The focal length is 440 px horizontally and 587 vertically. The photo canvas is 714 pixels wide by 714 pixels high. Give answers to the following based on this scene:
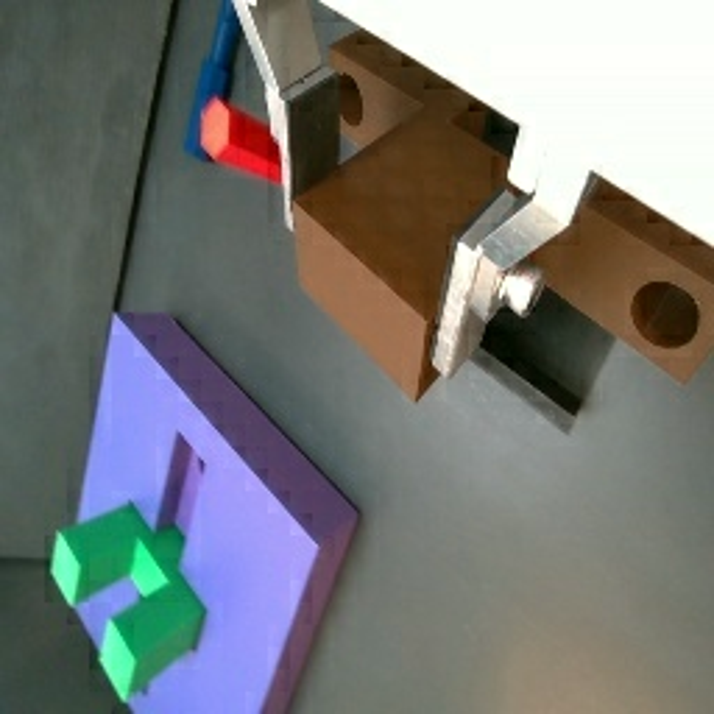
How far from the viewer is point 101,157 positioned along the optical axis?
39.5cm

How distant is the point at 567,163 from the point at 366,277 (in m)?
0.068

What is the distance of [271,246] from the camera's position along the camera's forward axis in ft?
1.106

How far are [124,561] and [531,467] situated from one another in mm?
303

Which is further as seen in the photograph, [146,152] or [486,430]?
[146,152]

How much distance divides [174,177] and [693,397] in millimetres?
396

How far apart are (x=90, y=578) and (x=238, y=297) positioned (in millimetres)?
192

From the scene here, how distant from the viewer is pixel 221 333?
0.370 meters

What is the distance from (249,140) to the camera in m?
0.231

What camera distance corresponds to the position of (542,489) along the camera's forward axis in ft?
0.800

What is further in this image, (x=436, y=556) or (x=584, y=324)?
(x=436, y=556)

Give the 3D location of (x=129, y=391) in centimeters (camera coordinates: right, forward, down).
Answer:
(-17.8, 35.2, 1.9)

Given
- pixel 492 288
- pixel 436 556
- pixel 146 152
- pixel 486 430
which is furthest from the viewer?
pixel 146 152

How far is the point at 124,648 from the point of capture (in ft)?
0.913

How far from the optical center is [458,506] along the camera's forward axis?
0.886 ft

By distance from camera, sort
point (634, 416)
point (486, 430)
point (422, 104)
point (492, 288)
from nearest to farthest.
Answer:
point (492, 288)
point (422, 104)
point (634, 416)
point (486, 430)

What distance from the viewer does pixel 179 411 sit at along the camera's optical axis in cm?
32.1

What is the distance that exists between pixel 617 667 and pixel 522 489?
0.081m

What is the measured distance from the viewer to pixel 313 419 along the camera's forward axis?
32.5 centimetres

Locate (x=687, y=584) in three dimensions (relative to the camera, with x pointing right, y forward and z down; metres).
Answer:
(0.165, 0.211, 0.082)

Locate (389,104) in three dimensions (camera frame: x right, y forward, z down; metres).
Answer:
(0.020, 0.212, -0.093)

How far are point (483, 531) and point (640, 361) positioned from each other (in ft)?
0.362
